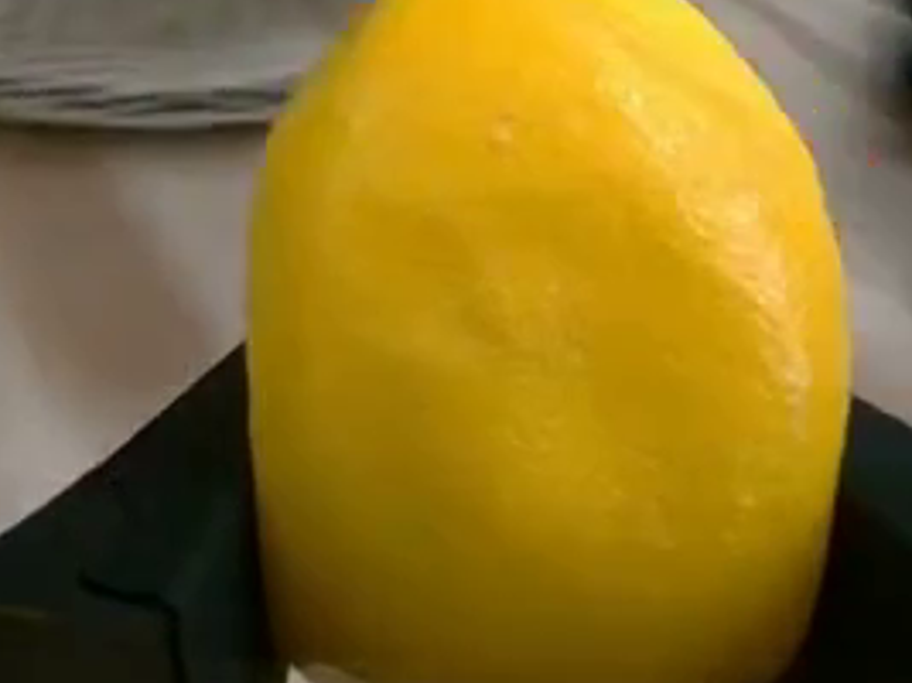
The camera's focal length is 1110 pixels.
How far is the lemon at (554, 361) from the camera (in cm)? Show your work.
Physical size ≈ 4.2 cm
Edges: (247, 361), (848, 361)
Size in the image = 848 - 247 = 601 px
Depth = focal length * physical size / size in the image = 1110 * 4.2 / 601 = 7.8 cm
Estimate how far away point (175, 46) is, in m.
0.327
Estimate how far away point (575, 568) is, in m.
0.069
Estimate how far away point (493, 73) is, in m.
0.075
